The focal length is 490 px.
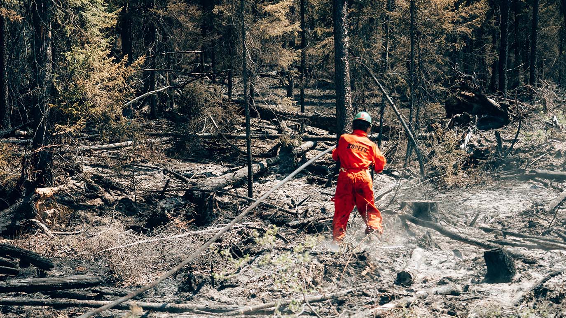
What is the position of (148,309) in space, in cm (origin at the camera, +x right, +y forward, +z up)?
(-213, 757, -239)

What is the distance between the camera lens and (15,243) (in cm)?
1052

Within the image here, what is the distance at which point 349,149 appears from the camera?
856cm

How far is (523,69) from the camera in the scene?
33.8m

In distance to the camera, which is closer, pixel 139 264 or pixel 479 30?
pixel 139 264

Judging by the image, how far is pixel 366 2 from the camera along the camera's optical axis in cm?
2185

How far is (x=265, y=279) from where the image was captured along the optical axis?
28.4 ft

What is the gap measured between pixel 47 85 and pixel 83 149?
7.17 ft

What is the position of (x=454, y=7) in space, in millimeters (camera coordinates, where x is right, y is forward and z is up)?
(9733, 28776, 8658)

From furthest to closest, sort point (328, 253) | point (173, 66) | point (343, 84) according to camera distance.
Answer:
point (173, 66) > point (343, 84) > point (328, 253)

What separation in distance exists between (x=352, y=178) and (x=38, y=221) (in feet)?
25.5

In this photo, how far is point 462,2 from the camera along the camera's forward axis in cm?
2851

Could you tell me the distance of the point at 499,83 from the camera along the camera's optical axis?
2742 centimetres

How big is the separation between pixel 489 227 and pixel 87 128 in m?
12.7

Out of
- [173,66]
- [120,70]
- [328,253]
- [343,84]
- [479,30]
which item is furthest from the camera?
[479,30]

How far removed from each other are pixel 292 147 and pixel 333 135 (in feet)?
17.8

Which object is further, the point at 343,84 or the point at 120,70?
the point at 343,84

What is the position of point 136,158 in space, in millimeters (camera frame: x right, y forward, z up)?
(-4518, 14776, 25)

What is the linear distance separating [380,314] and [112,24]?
11.9 m

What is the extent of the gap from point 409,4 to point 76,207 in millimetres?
13589

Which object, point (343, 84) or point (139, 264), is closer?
point (139, 264)

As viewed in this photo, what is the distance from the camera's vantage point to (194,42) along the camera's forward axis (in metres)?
21.2

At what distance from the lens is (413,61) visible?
18.2 m
